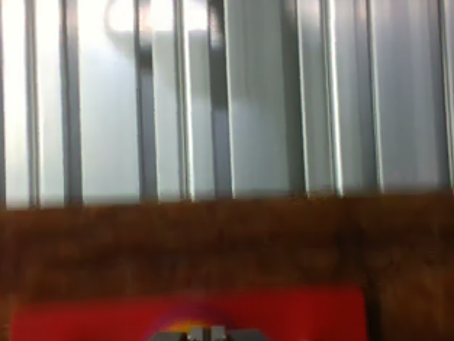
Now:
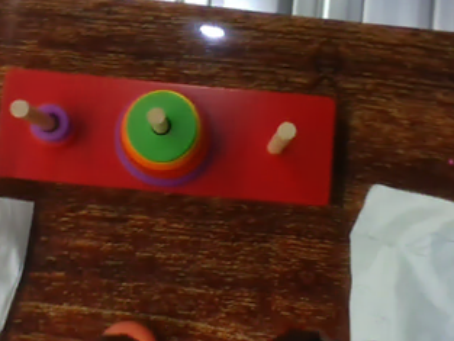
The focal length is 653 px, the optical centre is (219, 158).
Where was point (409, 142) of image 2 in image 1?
[447, 314]
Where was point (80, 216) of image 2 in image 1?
out of view
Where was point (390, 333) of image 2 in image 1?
out of view
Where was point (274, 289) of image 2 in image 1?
out of view
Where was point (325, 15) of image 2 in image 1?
[340, 188]
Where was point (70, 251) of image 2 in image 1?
out of view
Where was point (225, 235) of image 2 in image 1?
out of view
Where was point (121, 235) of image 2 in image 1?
out of view
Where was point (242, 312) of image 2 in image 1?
out of view
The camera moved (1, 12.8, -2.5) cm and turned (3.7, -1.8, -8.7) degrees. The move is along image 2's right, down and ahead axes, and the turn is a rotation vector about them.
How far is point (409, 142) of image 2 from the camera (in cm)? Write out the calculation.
Match in image 1: (447, 314)
Lens distortion: small
Without the rotation = (447, 314) rotated by (-3.7, 1.8, 8.7) degrees = (445, 397)
Shift in y = 397 - 142 = 255 px
Pixels from centre = 397 - 158 = 239 px
Depth = (focal length × move down - pixels from centre × move ahead) / shift = (653 × 12.8 - 239 × (-2.5)) / 255 = (8358.4 - (-597.5)) / 255 = 8955.9 / 255 = 35.1 cm
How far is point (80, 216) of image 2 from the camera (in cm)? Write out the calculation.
Match in image 1: out of view, so can't triangulate
Depth by eye ≈ 34.9 cm
